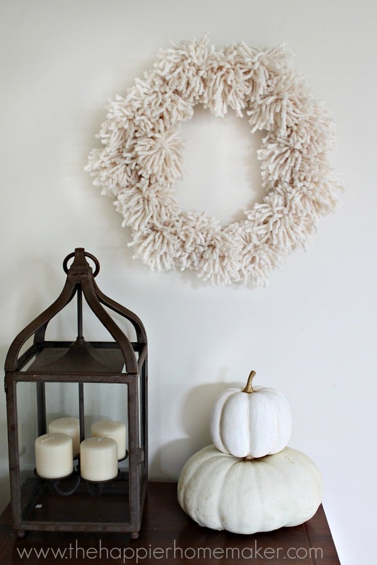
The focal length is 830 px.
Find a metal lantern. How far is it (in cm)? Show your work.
Position in the image: (80, 398)
Edge pixels: (73, 529), (80, 248)
Size in pixels = √((80 - 73)² + (529 - 248)²) = 281 px
Physical size ≈ 47.3 cm
Distance = focal length · physical size / size in pixels = 830 · 47.3 / 281 = 139.7 cm
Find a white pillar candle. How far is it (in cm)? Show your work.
Position in the image: (54, 456)
Edge pixels: (53, 478), (54, 434)
Size in pixels = √((54 - 53)² + (478 - 434)²) = 44 px
Physical size ≈ 7.6 cm
Distance = focal length · physical size / size in pixels = 830 · 7.6 / 44 = 143.4 cm
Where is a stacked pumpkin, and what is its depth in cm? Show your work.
Position in the image: (249, 468)
Edge pixels: (245, 533), (254, 372)
Size in pixels = √((254 - 245)² + (533 - 372)²) = 161 px
Physical size ≈ 27.6 cm
Distance = focal length · physical size / size in pixels = 830 · 27.6 / 161 = 142.3 cm
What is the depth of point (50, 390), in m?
1.442
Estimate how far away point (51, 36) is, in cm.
150.8
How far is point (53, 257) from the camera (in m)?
1.562
